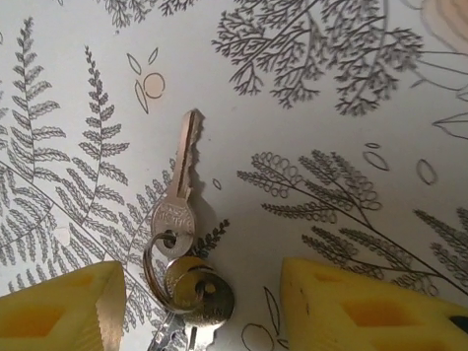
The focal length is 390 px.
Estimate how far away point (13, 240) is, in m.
0.134
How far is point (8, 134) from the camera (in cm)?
13.6
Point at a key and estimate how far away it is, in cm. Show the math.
Position in the image: (211, 314)
Edges: (184, 320), (230, 315)
Span in the image = √((230 - 184)² + (320 - 315)²) = 46 px
Actual span ≈ 1.3 cm
Distance from the camera = focal length × actual span / span in the image = 390 × 1.3 / 46 = 11.0 cm
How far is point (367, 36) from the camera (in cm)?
8.9
